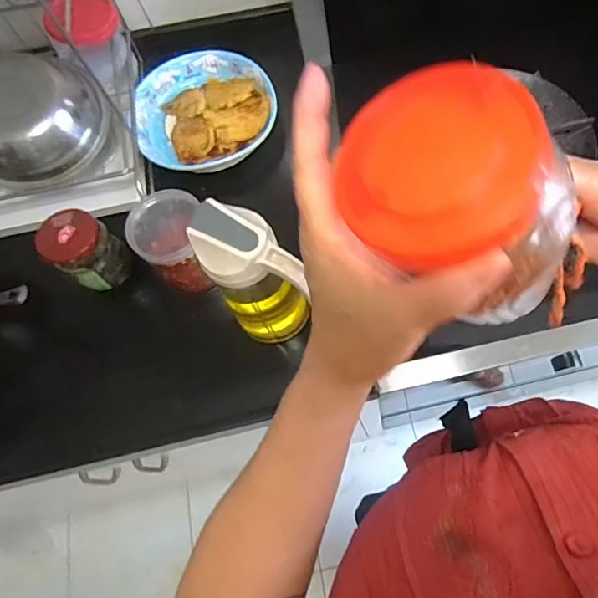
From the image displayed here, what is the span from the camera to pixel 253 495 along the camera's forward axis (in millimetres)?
298

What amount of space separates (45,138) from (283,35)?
1.203ft

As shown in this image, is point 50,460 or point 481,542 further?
point 50,460

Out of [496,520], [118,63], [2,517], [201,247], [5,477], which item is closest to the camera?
[496,520]

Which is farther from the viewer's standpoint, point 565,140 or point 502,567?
point 565,140

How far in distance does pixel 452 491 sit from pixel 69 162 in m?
0.616

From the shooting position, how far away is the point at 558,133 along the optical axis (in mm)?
599

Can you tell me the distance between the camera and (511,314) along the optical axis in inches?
11.91

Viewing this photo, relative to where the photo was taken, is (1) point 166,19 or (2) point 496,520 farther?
(1) point 166,19

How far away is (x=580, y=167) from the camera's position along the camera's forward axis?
290mm

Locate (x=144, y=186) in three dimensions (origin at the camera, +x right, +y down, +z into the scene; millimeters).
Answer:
(-196, -152, 698)

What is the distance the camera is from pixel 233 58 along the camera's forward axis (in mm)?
727

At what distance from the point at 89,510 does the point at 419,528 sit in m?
1.177

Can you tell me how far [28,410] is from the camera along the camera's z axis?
80.6 cm

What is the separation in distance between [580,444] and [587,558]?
6.8cm

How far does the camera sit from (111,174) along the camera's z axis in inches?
26.41

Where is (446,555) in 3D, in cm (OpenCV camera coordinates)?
(8.1, 13.8, 26.2)

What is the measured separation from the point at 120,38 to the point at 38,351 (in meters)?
0.443

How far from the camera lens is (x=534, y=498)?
0.874 feet

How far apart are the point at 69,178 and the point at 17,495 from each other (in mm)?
1011

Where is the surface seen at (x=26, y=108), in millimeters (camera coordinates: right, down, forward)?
(-321, -233, 659)

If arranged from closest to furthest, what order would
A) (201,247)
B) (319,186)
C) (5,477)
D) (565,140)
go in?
(319,186) < (201,247) < (565,140) < (5,477)

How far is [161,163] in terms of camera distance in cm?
69.3
